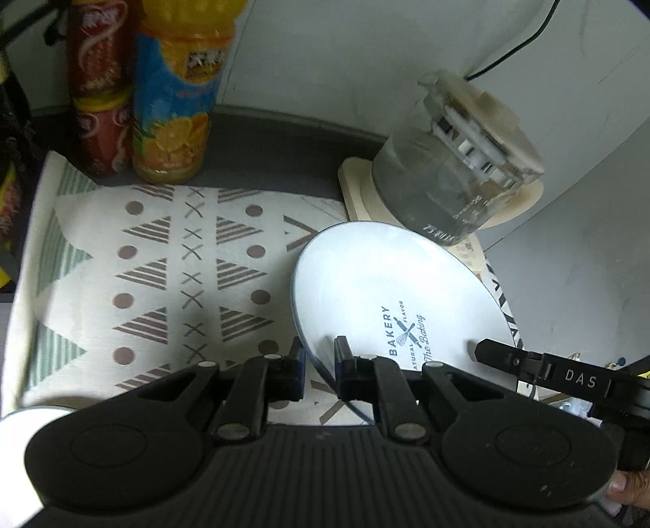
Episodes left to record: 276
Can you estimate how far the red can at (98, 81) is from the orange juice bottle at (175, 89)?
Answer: 8.1 centimetres
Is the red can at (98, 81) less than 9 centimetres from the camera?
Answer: No
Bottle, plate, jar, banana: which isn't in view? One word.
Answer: Banana
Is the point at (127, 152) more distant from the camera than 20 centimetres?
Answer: Yes
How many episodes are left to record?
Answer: 276 episodes
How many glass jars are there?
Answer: One glass jar
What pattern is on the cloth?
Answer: It has striped triangles, brown dots and rows of dark crosses.
